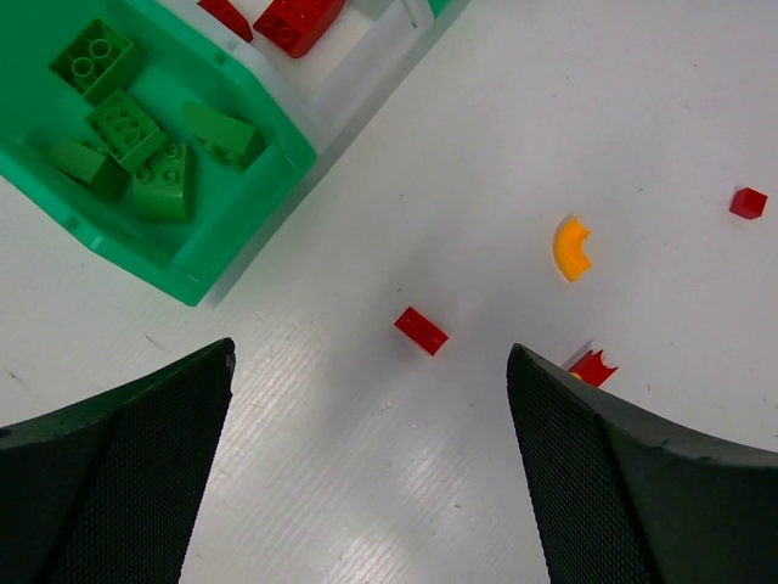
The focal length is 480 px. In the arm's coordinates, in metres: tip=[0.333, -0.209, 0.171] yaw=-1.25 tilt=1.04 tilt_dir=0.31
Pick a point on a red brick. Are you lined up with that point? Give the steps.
Red brick: pixel (421, 330)
Spot straight below the gripper: (372, 360)
Error right in the picture ≈ 0.031 m
Error up in the picture ≈ 0.019 m
Picture right, in the arm's axes = (cos(yaw), sin(yaw)) = (cos(-1.25), sin(-1.25)) = (0.315, -0.949)
Picture up, in the arm's axes = (-sin(yaw), cos(yaw)) = (0.949, 0.315)
Move = error right · picture right + error up · picture up = 0.031 · (0.315, -0.949) + 0.019 · (0.949, 0.315) = (0.028, -0.023) m
Goal = tip + move = (0.333, -0.209) + (0.028, -0.023) = (0.361, -0.232) m
Distance to move = √(0.028² + (-0.023)²) = 0.036 m
Lined up (within 0.02 m)? 0.036 ≥ 0.02, so no
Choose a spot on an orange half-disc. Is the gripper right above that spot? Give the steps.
Orange half-disc: pixel (570, 247)
Spot straight below the gripper: (372, 360)
Error right in the picture ≈ 0.132 m
Error up in the picture ≈ 0.076 m
Picture right, in the arm's axes = (cos(yaw), sin(yaw)) = (cos(-1.25), sin(-1.25)) = (0.315, -0.949)
Picture up, in the arm's axes = (-sin(yaw), cos(yaw)) = (0.949, 0.315)
Move = error right · picture right + error up · picture up = 0.132 · (0.315, -0.949) + 0.076 · (0.949, 0.315) = (0.114, -0.101) m
Goal = tip + move = (0.333, -0.209) + (0.114, -0.101) = (0.447, -0.310) m
Distance to move = √(0.114² + (-0.101)²) = 0.152 m
Lined up (within 0.02 m)? 0.152 ≥ 0.02, so no
